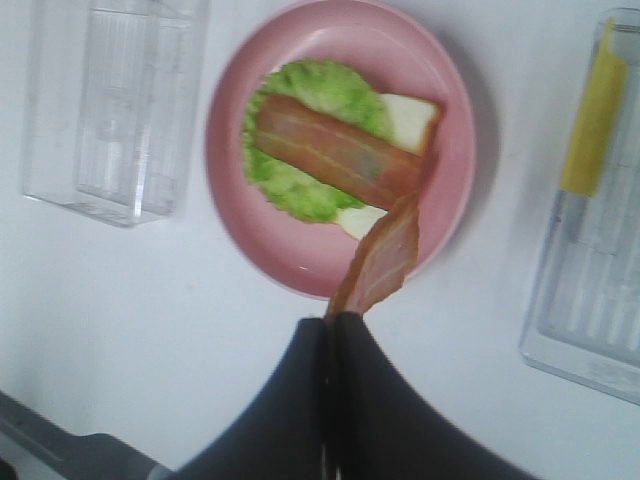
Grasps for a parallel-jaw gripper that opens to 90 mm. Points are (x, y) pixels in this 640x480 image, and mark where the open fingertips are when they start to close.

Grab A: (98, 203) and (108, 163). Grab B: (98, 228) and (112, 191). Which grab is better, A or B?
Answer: B

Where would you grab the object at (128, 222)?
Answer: [[106, 230], [112, 192]]

